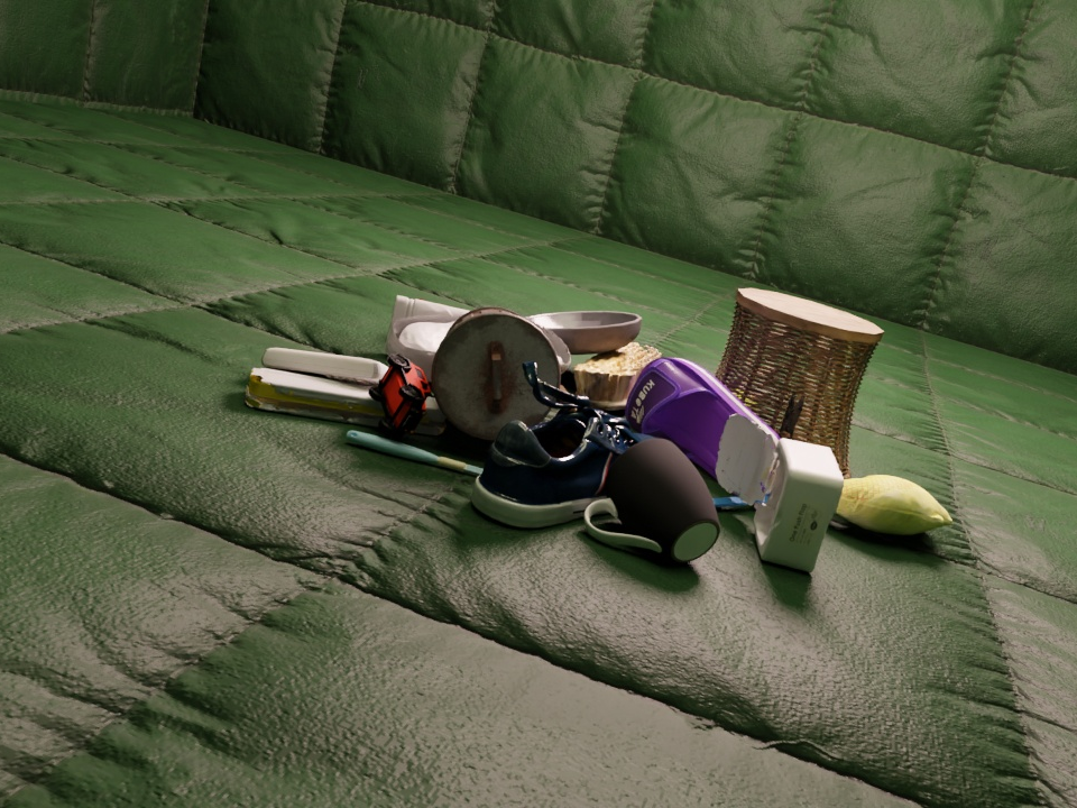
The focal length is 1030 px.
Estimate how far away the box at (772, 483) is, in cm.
104.7
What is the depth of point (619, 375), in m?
1.405
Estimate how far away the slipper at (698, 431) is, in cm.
121.3
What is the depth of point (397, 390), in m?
1.015
